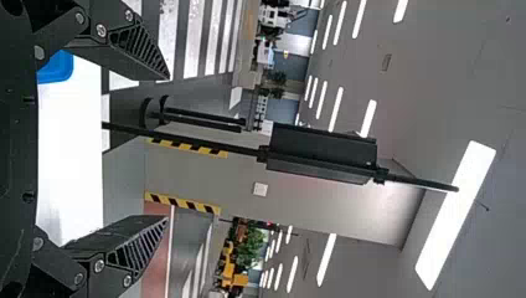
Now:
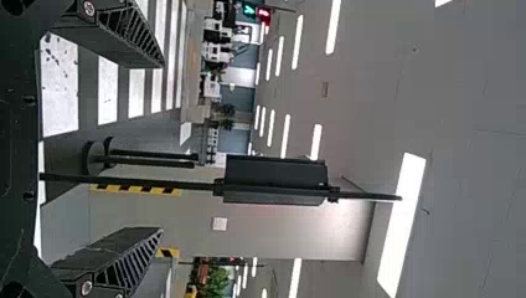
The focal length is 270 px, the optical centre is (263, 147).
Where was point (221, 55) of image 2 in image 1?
[278, 19]
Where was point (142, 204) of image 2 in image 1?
[190, 162]
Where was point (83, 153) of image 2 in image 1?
[142, 108]
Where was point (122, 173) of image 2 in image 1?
[174, 130]
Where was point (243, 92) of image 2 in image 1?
[297, 60]
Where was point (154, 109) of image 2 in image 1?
[208, 72]
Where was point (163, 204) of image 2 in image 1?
[209, 164]
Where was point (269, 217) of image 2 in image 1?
[310, 190]
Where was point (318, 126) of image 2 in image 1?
[372, 102]
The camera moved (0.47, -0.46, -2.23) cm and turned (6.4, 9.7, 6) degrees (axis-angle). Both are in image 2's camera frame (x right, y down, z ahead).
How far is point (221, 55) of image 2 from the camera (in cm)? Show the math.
Same point in image 1: (278, 19)
Lens distortion: small
Corrected for the turn = (278, 19) rotated by (-6.4, -9.7, -6) degrees = (221, 55)
Parallax in x = 221 − 221 = 0 px, too small to triangulate
Depth by eye ≈ 797.5 cm
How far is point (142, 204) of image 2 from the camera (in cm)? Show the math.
Same point in image 1: (190, 162)
Lens distortion: small
Corrected for the turn = (190, 162) rotated by (-6.4, -9.7, -6) degrees = (140, 205)
Parallax in x = 140 − 142 = -2 px, too small to triangulate
Depth by eye ≈ 234.1 cm
